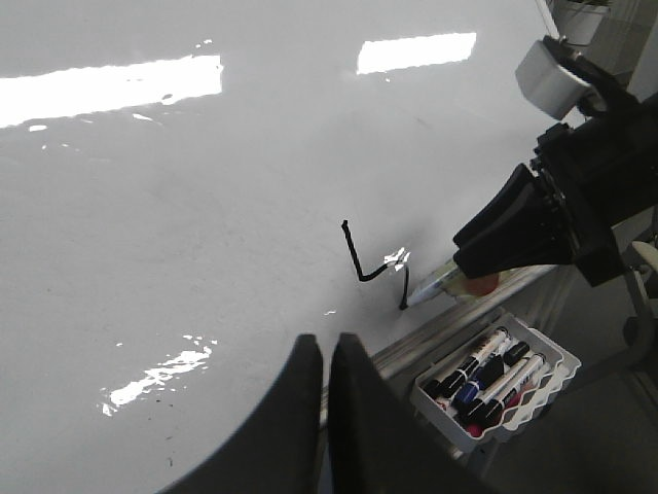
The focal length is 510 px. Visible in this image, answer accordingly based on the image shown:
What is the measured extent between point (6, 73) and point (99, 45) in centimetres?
5.3

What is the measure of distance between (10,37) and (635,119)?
344 millimetres

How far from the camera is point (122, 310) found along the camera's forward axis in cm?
27.2

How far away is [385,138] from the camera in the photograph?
0.420 meters

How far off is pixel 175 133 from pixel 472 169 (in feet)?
0.931

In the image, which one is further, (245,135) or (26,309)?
(245,135)

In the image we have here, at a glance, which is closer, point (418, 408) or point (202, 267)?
point (202, 267)

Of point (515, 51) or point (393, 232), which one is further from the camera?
point (515, 51)

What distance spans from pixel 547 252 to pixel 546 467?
120.9cm

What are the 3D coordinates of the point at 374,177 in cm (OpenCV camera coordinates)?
(3.6, -3.9, 40.3)

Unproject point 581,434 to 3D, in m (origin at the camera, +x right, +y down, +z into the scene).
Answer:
(0.685, 0.566, 1.394)

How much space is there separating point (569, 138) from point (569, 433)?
4.404 ft

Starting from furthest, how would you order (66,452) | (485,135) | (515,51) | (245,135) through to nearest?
(515,51) > (485,135) > (245,135) > (66,452)

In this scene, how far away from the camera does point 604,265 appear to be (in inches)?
10.76

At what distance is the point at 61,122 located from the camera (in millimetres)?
276

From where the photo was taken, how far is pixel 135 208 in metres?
0.288

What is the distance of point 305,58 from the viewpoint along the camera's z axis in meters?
0.389

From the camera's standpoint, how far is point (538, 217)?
315 millimetres

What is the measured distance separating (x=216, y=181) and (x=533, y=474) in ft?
4.208

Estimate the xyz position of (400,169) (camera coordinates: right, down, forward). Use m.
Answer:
(0.059, -0.048, 0.423)

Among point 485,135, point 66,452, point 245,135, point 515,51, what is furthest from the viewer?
point 515,51

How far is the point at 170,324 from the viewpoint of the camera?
0.934 ft

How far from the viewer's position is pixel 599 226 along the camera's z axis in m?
0.279
